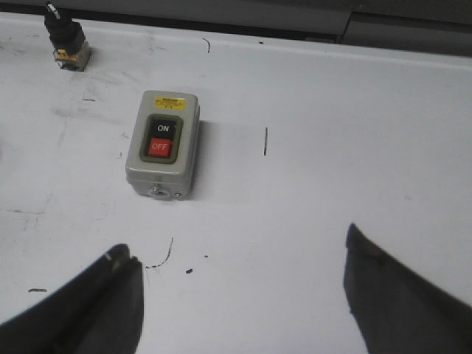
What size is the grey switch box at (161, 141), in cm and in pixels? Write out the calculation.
Physical span ≈ 10.5 cm
Edge pixels: (155, 197), (168, 92)
Span in the image = √((168 - 155)² + (197 - 92)²) = 106 px
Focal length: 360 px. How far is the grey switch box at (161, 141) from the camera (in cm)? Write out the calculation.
Distance = focal length · physical span / span in the image = 360 · 10.5 / 106 = 35.7 cm
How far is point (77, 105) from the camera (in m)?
0.41
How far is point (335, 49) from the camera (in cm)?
47.7
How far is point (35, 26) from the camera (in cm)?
47.0
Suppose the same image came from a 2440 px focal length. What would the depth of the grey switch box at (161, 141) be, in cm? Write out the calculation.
Distance = focal length · physical span / span in the image = 2440 · 10.5 / 106 = 241.7 cm
